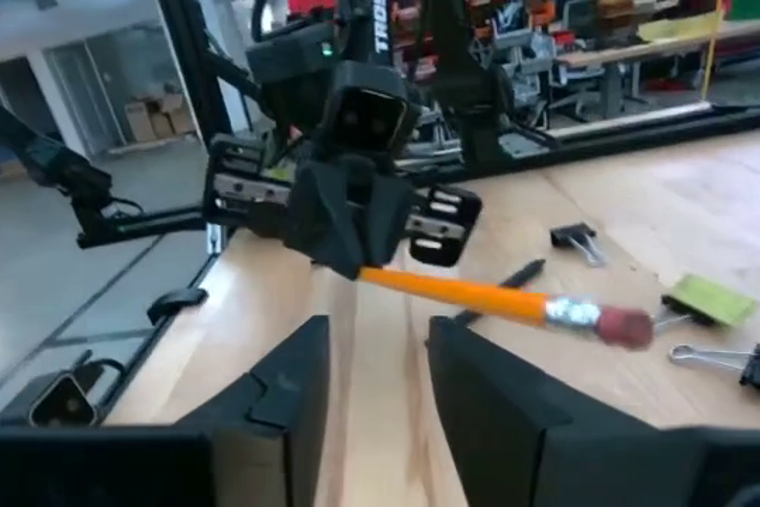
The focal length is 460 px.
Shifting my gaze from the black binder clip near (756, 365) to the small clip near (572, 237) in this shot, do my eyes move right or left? Left
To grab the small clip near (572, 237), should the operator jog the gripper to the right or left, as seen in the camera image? Right
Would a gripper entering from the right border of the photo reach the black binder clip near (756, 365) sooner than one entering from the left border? Yes
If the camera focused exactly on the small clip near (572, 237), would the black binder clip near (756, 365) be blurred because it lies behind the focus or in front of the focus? In front of the focus
